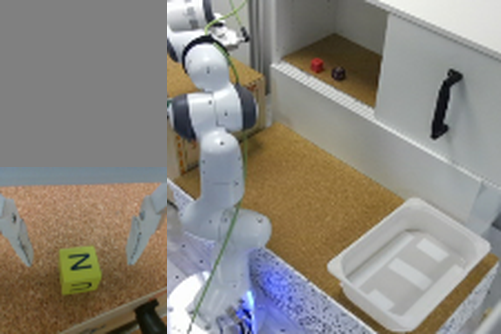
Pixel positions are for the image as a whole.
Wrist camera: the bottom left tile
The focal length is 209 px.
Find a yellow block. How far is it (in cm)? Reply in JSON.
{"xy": [78, 271], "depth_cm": 18.0}
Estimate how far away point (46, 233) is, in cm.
23.3
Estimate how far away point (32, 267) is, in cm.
21.2
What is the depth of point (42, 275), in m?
0.209
